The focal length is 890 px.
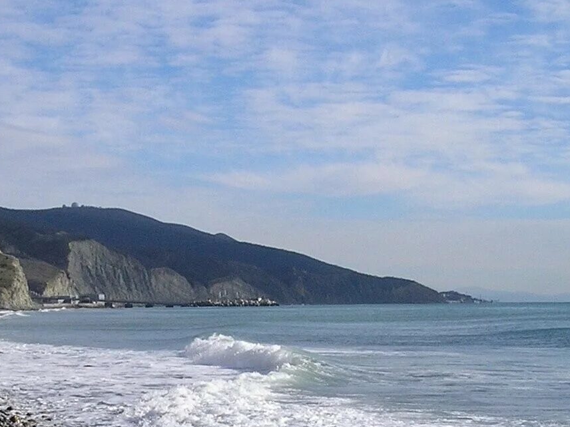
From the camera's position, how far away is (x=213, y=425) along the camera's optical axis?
1347 cm

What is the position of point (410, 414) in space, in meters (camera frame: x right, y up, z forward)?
(2.08, -3.38, 15.22)

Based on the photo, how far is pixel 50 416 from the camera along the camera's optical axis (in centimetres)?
1402

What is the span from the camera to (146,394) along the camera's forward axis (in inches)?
696

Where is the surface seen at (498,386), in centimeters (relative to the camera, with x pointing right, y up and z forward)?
(478, -393, 2074)

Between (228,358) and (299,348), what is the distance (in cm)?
674

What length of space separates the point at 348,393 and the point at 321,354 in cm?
1296

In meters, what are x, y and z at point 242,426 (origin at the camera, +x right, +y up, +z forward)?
(-0.65, -3.23, 13.45)

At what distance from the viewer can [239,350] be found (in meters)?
28.9

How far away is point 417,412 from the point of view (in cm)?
1552

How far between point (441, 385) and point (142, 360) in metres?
11.2

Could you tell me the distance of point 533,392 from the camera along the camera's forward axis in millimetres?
19569

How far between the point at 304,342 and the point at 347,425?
2812 centimetres

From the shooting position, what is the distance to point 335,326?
6307 centimetres

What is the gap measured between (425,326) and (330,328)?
7099 mm

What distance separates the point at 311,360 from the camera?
27.0 m

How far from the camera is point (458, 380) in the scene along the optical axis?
2178 cm

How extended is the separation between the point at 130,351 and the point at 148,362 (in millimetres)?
5843
